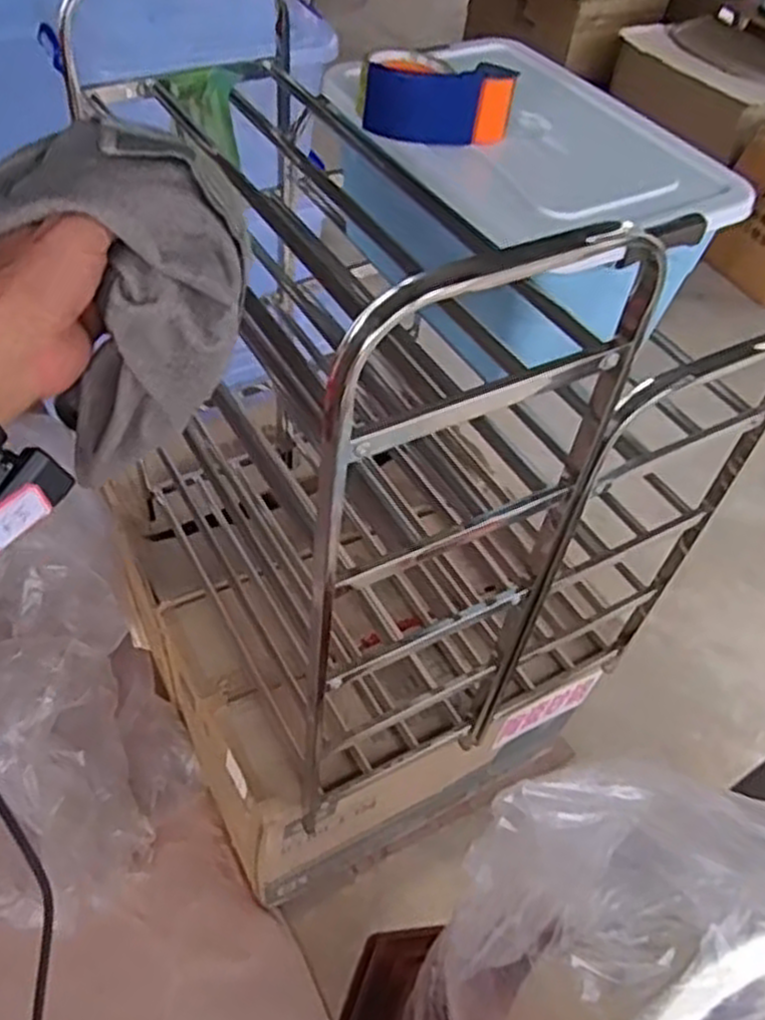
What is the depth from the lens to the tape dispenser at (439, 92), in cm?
76.4
